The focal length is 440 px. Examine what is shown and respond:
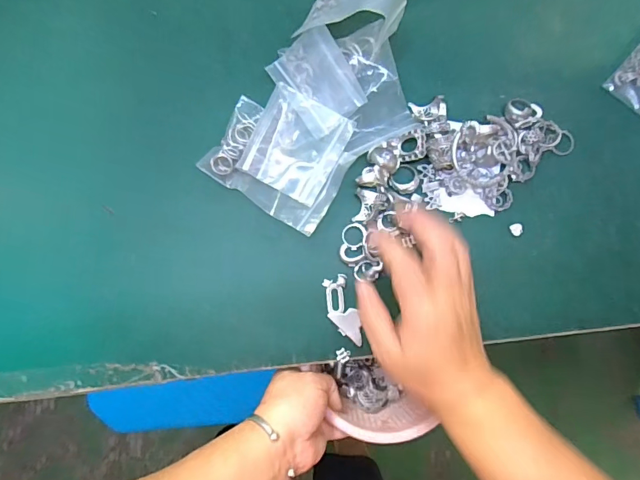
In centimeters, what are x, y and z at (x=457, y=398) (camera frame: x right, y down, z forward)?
(9.1, 10.5, 29.4)

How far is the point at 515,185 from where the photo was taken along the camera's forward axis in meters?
0.377

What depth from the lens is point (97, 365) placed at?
0.373 meters

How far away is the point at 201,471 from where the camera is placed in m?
0.288

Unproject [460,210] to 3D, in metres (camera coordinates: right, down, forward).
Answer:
(0.121, -0.025, 0.379)

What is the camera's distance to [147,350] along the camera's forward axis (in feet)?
1.226

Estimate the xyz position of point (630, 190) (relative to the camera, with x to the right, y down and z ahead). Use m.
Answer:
(0.263, -0.042, 0.380)

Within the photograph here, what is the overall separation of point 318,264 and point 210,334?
0.112 meters

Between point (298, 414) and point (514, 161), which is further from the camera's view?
point (514, 161)

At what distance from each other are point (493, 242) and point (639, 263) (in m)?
0.119

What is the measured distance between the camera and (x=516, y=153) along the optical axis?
0.375 meters

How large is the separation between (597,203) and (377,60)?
222 mm

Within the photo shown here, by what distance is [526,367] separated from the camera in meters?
1.077

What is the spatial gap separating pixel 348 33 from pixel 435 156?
4.99 inches

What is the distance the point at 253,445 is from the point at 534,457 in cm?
18.3

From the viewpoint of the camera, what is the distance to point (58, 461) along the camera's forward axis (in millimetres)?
1074

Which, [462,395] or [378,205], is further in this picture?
[378,205]

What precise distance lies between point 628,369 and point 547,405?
18.9 centimetres

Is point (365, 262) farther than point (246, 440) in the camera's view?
Yes

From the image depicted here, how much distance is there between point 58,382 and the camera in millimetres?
370

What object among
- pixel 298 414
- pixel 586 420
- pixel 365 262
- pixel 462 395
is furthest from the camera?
pixel 586 420

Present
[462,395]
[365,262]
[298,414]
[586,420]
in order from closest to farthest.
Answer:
[462,395] → [298,414] → [365,262] → [586,420]

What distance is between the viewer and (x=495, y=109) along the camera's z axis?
0.389 m
